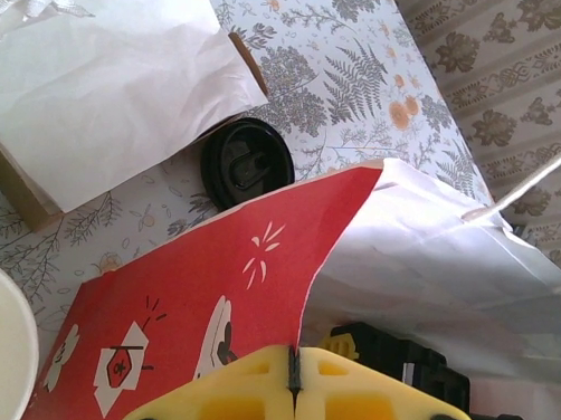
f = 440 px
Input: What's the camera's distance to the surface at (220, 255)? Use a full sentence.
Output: The z-distance from the camera to the surface at (220, 255) is 150 mm.
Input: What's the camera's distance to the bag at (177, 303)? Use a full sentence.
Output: The z-distance from the camera to the bag at (177, 303) is 160 mm.
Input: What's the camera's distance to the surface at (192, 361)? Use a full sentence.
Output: The z-distance from the camera to the surface at (192, 361) is 133 mm.
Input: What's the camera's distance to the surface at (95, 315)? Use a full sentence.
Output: The z-distance from the camera to the surface at (95, 315) is 236 mm.
